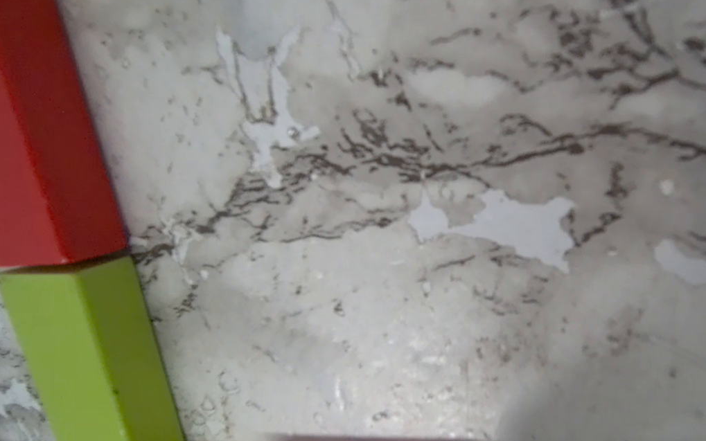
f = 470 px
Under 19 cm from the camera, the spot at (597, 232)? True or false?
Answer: true
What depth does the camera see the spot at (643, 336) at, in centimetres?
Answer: 7.5 cm
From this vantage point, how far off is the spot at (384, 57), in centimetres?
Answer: 9.2 cm
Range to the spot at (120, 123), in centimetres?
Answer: 13.1 cm
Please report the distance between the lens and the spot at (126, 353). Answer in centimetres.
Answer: 13.7 cm
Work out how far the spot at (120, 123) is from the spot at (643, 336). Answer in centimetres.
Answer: 12.6 cm
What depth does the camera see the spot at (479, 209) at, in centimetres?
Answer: 8.8 cm
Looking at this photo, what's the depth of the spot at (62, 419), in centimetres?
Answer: 14.8 cm
